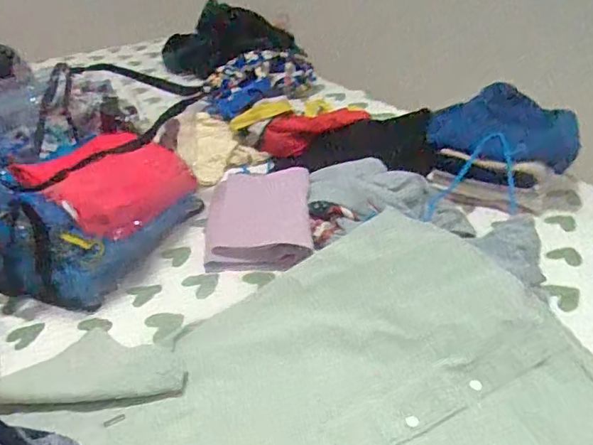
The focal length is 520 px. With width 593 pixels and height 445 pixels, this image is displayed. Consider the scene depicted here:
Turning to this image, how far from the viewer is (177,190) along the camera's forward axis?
80.3 centimetres

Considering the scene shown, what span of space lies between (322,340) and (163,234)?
1.041 feet

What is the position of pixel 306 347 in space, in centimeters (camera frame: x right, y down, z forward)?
(1.1, 14.5, 60.3)

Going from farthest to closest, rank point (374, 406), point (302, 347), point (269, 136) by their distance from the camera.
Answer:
point (269, 136) → point (302, 347) → point (374, 406)

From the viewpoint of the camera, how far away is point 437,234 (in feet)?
2.281

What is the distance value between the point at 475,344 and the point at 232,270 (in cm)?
33.3

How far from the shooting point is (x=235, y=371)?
0.582 meters

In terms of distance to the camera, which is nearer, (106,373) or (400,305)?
(106,373)

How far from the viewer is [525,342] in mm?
600

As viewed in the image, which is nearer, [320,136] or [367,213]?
[367,213]

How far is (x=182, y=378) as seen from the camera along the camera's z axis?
56.9cm

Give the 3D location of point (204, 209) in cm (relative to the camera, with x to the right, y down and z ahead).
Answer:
(-15.7, -2.2, 87.0)

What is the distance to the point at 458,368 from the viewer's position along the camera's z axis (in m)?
0.582

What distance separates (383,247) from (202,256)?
0.848ft

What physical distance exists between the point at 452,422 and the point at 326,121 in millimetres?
655

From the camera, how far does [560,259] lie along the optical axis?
75.1cm

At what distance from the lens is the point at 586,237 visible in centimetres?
79.5

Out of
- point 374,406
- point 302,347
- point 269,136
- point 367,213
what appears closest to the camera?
point 374,406

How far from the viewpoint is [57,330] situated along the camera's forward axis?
25.09 inches

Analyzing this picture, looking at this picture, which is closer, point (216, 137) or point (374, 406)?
point (374, 406)

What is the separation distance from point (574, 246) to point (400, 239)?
10.90 inches

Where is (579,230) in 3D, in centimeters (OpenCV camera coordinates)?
(42.1, 1.2, 80.9)

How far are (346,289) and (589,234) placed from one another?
0.399 metres
